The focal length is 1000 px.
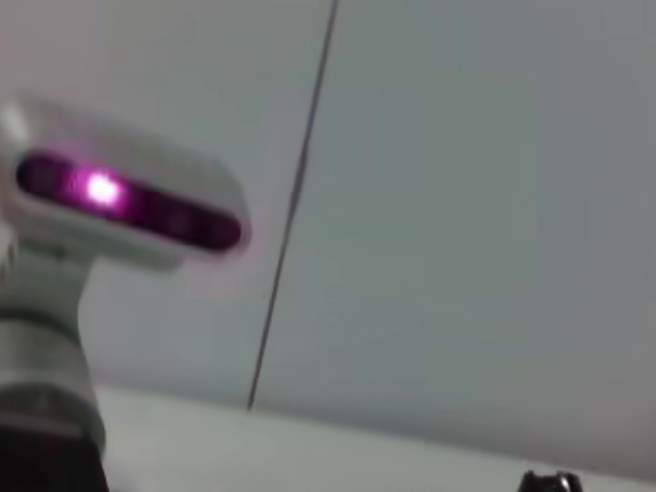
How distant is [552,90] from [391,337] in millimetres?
225

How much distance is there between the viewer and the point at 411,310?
78.7 centimetres

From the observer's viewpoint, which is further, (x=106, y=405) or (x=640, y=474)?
(x=640, y=474)

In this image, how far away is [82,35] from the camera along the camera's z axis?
0.712 meters

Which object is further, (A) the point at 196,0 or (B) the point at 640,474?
(B) the point at 640,474

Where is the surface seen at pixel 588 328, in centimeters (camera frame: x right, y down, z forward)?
(20.9, 6.6, 80.3)

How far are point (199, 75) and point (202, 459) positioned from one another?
10.72 inches

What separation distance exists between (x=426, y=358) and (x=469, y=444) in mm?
85

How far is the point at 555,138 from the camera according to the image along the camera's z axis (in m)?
0.761

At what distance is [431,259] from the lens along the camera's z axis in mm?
777

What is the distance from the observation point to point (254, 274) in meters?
0.767

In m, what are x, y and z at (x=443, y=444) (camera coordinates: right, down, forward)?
(0.093, 0.161, 0.806)

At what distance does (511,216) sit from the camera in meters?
0.774

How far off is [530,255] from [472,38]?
0.570 feet

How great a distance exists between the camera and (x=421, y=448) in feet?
2.582

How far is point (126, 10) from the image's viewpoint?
0.711 metres

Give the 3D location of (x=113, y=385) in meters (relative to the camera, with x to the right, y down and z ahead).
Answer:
(-0.165, 0.107, 0.768)

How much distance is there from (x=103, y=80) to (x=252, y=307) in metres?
0.201

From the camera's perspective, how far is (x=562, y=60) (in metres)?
0.747

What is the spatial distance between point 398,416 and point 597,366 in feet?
0.545
